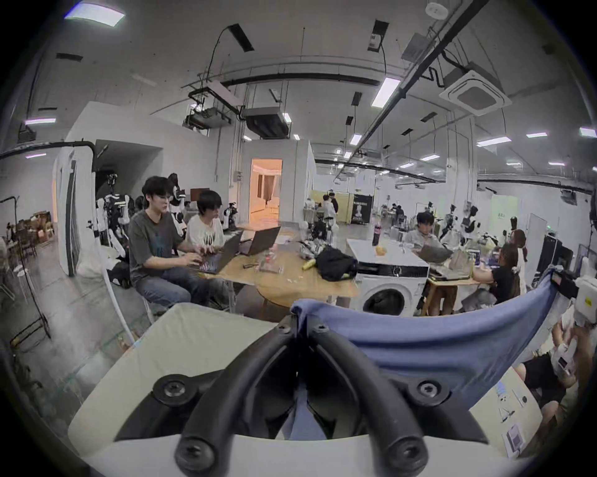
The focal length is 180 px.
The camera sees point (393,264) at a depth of 1.116 m.
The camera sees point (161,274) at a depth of 1.091 m.
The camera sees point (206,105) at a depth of 3.677 m.
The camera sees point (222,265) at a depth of 1.025 m.
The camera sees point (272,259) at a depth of 1.247 m.
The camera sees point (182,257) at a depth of 1.008 m.
